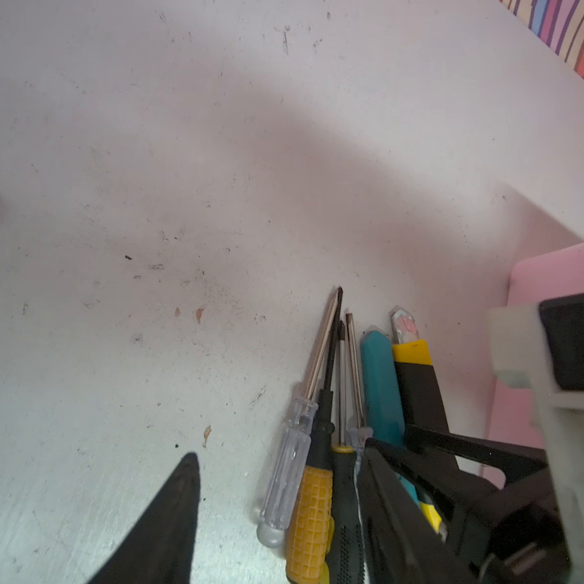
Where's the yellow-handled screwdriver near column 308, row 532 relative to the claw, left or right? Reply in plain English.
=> The side of the gripper that the yellow-handled screwdriver near column 308, row 532 is on is the right.
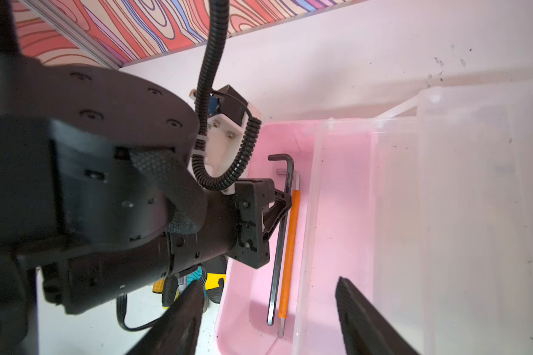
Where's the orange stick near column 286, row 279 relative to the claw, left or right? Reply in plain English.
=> The side of the gripper that the orange stick near column 286, row 279 is on is the right.
